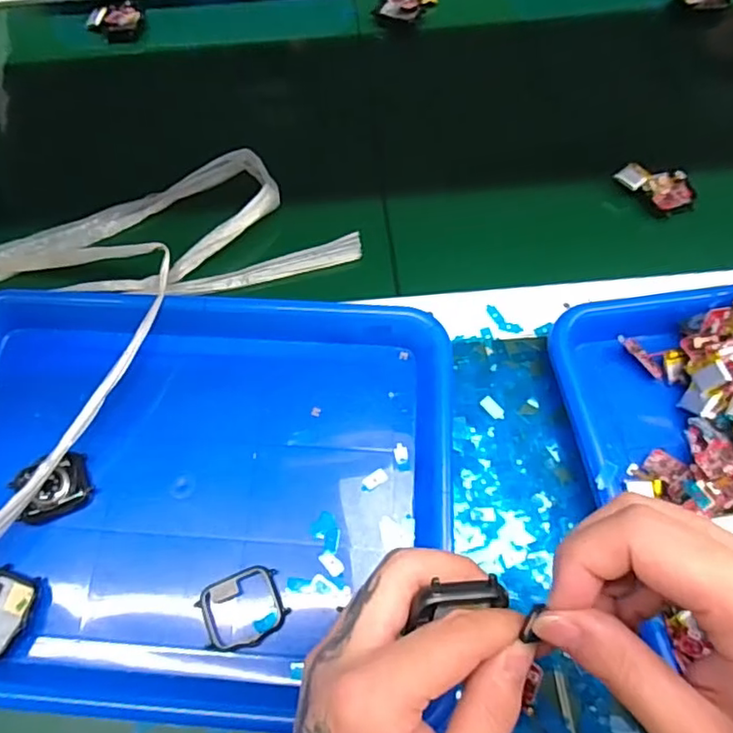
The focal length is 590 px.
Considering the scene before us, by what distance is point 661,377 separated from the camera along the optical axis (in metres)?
0.396

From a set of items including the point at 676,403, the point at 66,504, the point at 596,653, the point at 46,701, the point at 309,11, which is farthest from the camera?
the point at 309,11

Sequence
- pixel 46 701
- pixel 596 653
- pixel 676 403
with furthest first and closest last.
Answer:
pixel 676 403 > pixel 46 701 > pixel 596 653

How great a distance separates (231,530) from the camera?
13.91 inches

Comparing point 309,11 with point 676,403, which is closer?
point 676,403

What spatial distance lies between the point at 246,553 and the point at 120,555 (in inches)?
3.06

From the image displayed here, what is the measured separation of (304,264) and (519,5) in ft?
1.525

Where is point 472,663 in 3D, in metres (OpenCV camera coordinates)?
(0.036, 0.102, 0.205)

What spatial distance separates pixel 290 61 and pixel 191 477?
36.52 inches

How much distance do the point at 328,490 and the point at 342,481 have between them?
0.011m

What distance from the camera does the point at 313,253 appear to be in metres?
0.444

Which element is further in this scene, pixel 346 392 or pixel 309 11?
pixel 309 11

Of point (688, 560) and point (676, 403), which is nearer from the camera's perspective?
point (688, 560)

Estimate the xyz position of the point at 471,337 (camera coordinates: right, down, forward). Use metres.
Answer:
(0.072, -0.020, 0.418)

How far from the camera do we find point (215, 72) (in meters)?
1.017

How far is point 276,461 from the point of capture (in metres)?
0.373

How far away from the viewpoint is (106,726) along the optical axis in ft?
1.034

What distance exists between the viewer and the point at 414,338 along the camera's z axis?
393mm

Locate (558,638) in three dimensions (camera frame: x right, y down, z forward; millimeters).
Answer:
(64, 92, 202)

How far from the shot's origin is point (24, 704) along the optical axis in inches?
11.40

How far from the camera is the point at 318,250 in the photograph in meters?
0.444

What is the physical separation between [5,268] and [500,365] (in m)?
0.380

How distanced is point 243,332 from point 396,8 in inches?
15.15
